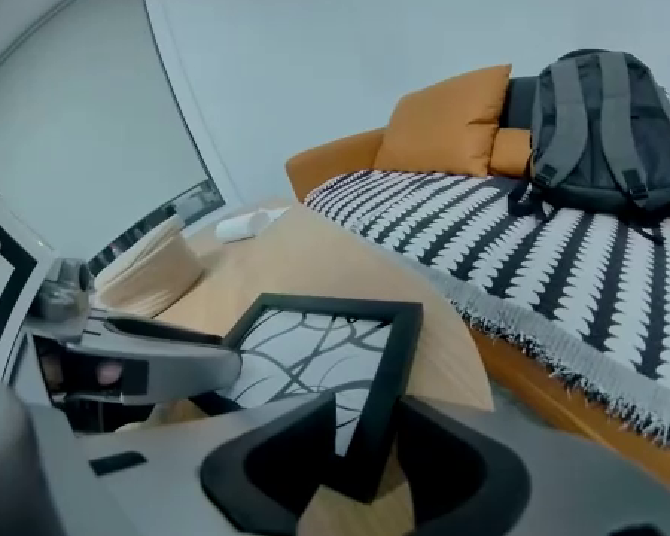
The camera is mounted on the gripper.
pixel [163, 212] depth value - 151cm
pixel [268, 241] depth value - 37cm
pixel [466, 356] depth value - 10cm
